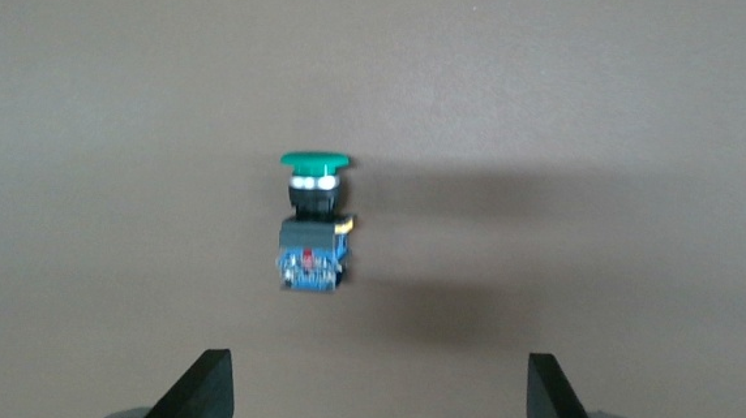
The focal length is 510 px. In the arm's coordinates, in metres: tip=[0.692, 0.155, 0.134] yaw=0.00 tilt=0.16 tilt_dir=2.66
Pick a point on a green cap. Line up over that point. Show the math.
Green cap: pixel (308, 162)
Where the gripper would land: (432, 271)
Offset right in the picture ≈ -0.065 m
Offset up in the picture ≈ 0.067 m
Picture right, in the arm's axes = (cos(yaw), sin(yaw)) = (cos(0.00), sin(0.00)) = (1.000, 0.000)
Picture up, in the arm's axes = (-sin(yaw), cos(yaw)) = (0.000, 1.000)
Move = offset right × picture right + offset up × picture up = -0.065 × (1.000, 0.000) + 0.067 × (0.000, 1.000) = (-0.065, 0.067) m
Target = tip + move = (0.692, 0.155) + (-0.065, 0.067) = (0.627, 0.222) m
Distance to move = √((-0.065)² + 0.067²) = 0.093 m
Lined up to begin with (within 0.02 m)? 0.093 ≥ 0.02, so no
